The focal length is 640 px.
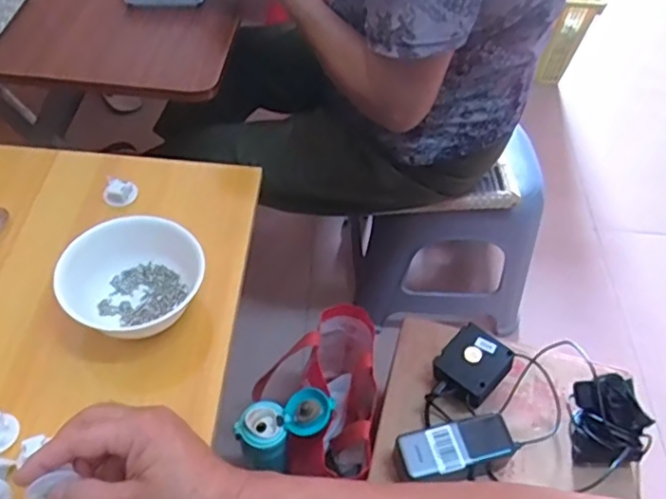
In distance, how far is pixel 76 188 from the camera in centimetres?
63.0

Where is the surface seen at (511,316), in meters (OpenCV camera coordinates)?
(0.313, 0.117, 1.114)

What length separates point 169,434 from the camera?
41.0 cm

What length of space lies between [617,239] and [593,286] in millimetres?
114

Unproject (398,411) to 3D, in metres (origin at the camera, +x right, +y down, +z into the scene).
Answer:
(0.083, 0.203, 0.800)

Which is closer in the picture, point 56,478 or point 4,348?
point 56,478

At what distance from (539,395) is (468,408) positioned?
0.364 ft

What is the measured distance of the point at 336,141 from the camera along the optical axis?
2.833 ft

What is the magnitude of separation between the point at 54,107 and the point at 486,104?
22.93 inches

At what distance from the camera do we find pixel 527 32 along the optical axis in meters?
0.72

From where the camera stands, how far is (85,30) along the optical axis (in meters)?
0.77

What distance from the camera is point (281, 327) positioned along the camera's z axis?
1147mm

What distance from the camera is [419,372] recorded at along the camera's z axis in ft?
2.73

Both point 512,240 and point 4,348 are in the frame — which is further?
point 512,240

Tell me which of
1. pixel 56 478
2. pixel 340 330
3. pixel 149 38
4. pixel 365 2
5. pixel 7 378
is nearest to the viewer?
pixel 56 478

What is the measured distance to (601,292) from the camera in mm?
1297

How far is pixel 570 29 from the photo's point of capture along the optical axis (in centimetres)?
148.9

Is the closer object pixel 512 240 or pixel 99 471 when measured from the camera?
pixel 99 471

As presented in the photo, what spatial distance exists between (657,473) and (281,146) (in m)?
0.80

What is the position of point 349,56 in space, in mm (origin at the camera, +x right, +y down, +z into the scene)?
(19, -216, 712)

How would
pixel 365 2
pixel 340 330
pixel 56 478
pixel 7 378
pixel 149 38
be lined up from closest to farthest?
pixel 56 478, pixel 7 378, pixel 365 2, pixel 149 38, pixel 340 330

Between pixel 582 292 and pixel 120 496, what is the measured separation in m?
1.11

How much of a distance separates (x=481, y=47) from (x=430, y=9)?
0.12m
